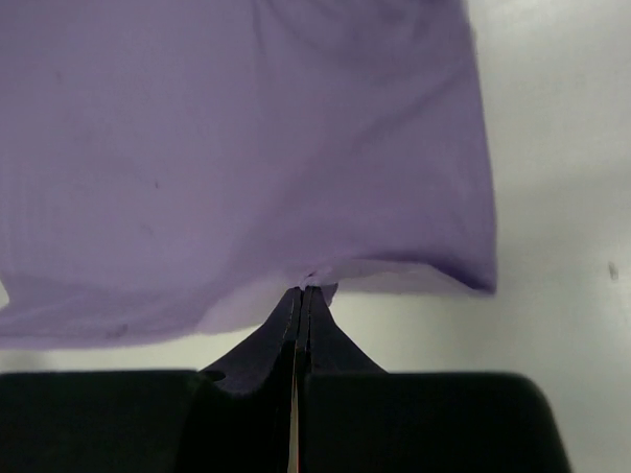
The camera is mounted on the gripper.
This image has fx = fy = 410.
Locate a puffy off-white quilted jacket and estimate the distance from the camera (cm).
Not visible

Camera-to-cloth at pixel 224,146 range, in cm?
Approx. 30.7 cm

